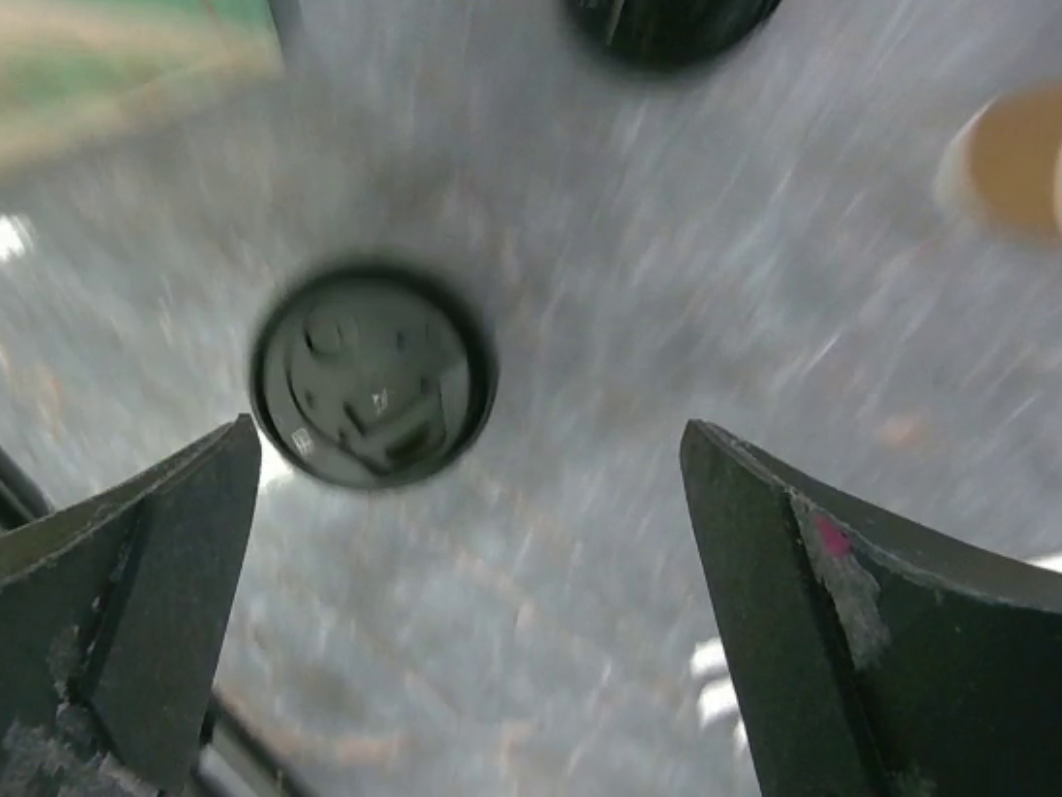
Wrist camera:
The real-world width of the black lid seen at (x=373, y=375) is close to 8.0 centimetres.
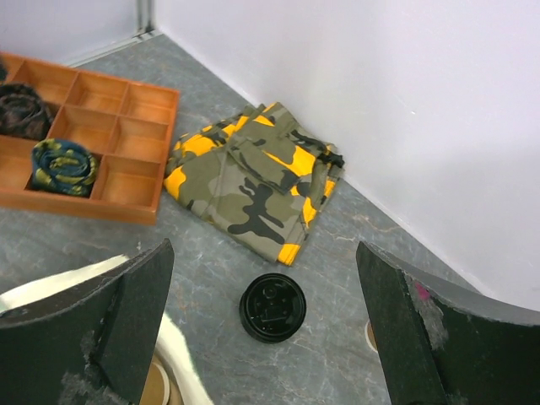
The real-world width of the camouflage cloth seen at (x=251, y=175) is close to 27.4 centimetres.
